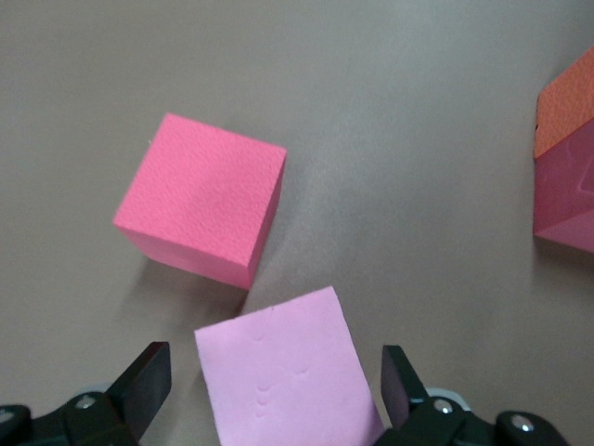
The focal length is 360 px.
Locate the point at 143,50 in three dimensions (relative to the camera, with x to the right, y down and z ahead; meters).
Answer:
(-0.113, -0.127, 0.258)

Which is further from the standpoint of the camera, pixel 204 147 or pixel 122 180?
pixel 122 180

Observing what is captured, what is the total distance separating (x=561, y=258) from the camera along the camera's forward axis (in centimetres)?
23.4

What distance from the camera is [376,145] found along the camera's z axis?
0.249 metres

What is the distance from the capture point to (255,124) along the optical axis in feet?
0.807

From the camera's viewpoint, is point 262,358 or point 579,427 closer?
point 262,358

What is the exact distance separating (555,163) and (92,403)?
281mm

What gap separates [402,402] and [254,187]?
10.5cm

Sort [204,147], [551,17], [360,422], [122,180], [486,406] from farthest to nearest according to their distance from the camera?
[551,17] → [122,180] → [486,406] → [204,147] → [360,422]

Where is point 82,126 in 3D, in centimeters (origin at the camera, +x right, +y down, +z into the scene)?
(-14.2, -6.6, 23.3)

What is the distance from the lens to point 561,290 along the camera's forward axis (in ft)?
0.743

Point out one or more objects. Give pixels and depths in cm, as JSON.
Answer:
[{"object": "loose pink block", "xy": [288, 376], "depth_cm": 13.9}]

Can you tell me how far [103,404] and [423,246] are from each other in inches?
7.39

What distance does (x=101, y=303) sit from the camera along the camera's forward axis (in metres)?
0.198

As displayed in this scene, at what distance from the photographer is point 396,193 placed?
238mm

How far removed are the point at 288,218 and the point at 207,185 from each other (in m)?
0.072

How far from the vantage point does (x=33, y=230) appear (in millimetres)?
208

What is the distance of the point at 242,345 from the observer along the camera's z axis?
0.141 m
